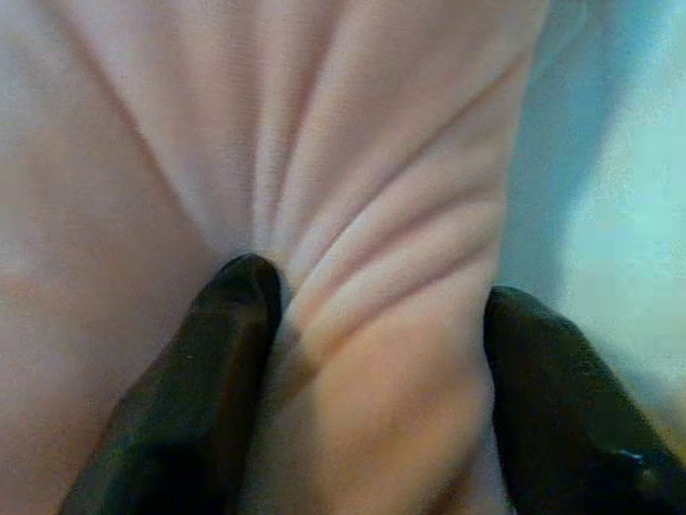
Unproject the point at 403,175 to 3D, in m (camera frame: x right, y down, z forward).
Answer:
(0.011, -0.014, 0.084)

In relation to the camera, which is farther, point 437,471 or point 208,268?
point 208,268

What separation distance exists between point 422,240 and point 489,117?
0.087ft

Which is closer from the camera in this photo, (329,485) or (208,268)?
(329,485)

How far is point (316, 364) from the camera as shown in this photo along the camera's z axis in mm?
80

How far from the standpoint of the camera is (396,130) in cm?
8.2

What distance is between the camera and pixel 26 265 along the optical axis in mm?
75

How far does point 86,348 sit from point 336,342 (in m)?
0.041

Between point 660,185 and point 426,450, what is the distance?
82mm

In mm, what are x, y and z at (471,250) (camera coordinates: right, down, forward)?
(23, -1, 86)

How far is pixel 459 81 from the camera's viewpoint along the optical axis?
0.084m

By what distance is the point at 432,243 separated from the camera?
0.276ft

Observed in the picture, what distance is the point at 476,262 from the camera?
0.086 meters

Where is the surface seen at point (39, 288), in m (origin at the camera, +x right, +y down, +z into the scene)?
(-0.048, 0.005, 0.076)

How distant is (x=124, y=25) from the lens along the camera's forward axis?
78 millimetres

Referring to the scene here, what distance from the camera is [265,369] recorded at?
0.082 m

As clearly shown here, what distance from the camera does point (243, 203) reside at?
9.0 cm

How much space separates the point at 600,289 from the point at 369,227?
59 mm

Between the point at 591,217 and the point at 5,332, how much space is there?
0.385ft
